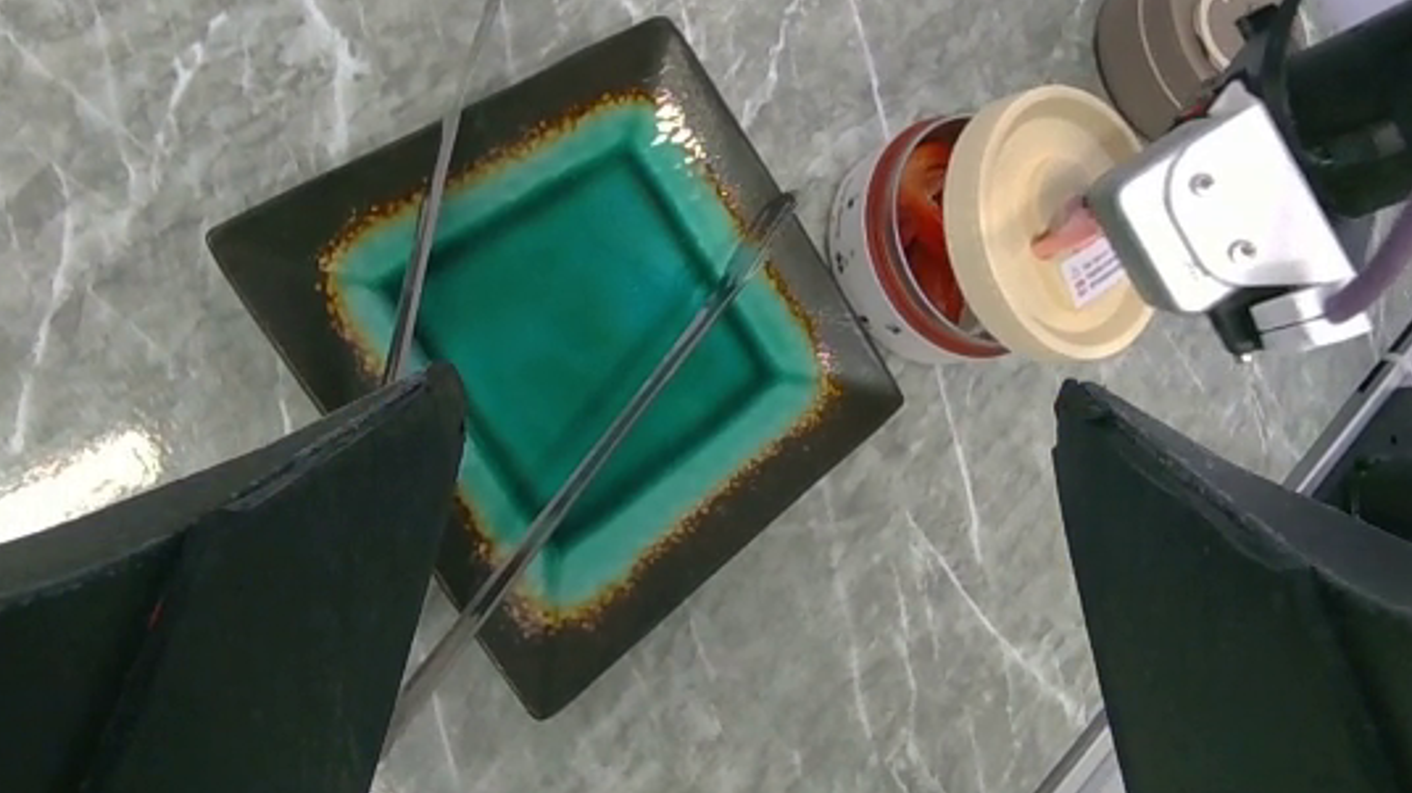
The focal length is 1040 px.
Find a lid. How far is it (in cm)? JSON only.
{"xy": [1044, 143], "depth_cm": 42.7}
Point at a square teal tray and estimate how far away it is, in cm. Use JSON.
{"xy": [604, 188], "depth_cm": 43.2}
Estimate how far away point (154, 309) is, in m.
0.355
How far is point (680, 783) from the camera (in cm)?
40.9
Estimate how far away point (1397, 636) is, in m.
0.065
